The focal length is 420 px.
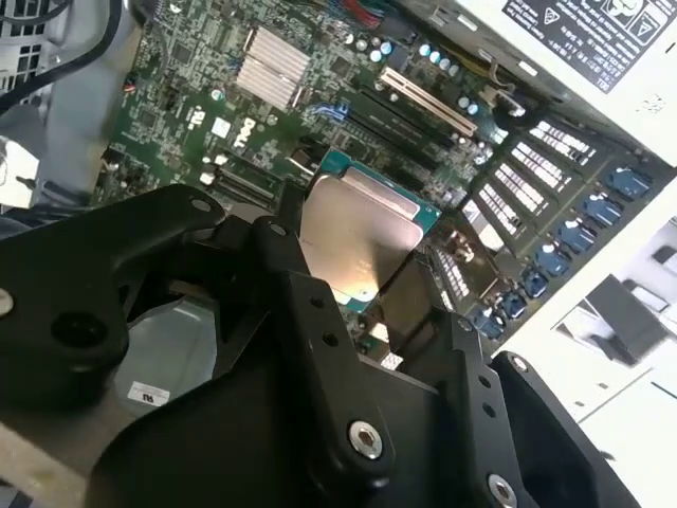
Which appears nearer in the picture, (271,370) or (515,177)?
(271,370)

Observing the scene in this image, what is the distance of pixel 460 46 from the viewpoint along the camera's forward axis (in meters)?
0.295

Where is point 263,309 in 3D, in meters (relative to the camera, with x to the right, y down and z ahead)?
(-0.016, 0.012, 0.092)

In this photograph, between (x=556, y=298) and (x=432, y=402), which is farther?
(x=556, y=298)

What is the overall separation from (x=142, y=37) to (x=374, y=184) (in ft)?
0.872

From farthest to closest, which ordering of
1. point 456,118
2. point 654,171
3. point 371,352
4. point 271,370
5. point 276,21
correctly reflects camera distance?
1. point 371,352
2. point 456,118
3. point 276,21
4. point 654,171
5. point 271,370

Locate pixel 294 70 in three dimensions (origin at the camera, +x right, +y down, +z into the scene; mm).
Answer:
(-32, -137, 312)

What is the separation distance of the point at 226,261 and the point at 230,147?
0.262m

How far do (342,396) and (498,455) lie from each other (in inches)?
1.20

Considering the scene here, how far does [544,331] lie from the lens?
0.842 ft

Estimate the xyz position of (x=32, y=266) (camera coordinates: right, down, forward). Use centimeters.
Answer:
(-4.9, 0.2, 6.7)

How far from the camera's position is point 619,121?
0.194 meters

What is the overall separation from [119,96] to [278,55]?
136mm

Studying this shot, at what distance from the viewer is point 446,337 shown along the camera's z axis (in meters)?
0.110

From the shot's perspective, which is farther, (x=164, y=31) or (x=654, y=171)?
(x=164, y=31)

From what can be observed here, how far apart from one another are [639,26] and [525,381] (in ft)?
0.541

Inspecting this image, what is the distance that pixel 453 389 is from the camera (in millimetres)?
89

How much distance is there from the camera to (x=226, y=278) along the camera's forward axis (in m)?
0.108

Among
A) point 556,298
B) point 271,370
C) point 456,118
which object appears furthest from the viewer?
point 456,118

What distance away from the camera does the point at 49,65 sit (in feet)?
1.055

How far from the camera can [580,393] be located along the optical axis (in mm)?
543

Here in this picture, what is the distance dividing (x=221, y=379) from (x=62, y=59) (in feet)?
1.180

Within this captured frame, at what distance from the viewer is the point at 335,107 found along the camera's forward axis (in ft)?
1.065
